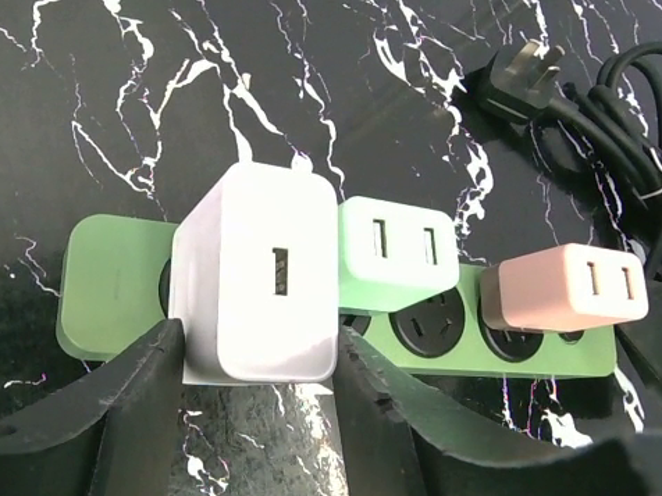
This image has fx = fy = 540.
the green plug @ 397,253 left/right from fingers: Right: 4.0 cm
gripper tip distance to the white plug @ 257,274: 2.7 cm
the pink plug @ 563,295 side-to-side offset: Right: 10.5 cm
